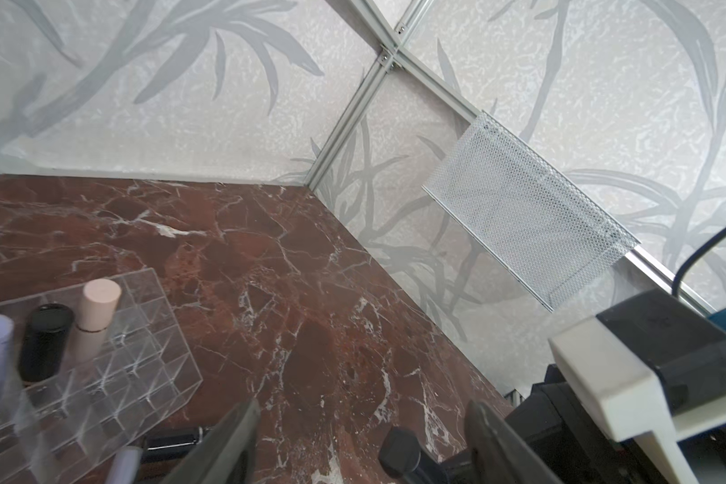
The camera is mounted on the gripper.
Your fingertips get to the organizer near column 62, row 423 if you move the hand twenty-one centimetres left, eleven centimetres down and seven centimetres forward.
